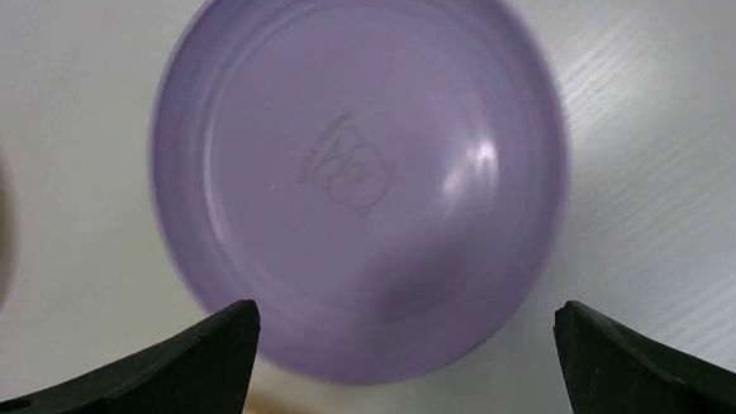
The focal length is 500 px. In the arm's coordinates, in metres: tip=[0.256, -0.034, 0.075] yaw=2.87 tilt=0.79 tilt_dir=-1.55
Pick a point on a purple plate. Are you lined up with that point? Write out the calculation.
Purple plate: at (359, 139)
Where the gripper would land, going straight down: (460, 264)
Gap right in the image ≈ -0.050 m
Gap up in the image ≈ 0.059 m
Image right, in the arm's axes = (cos(yaw), sin(yaw)) = (cos(2.87), sin(2.87)) = (-0.963, 0.268)
Image up, in the arm's axes = (-sin(yaw), cos(yaw)) = (-0.268, -0.963)
Move = gap right * image right + gap up * image up = -0.050 * (-0.963, 0.268) + 0.059 * (-0.268, -0.963) = (0.032, -0.070) m
New position = tip + move = (0.256, -0.034) + (0.032, -0.070) = (0.288, -0.104) m
Length of the move = sqrt(0.032^2 + (-0.070)^2) = 0.077 m
Lined up (within 0.02 m)? 0.077 >= 0.02, so no
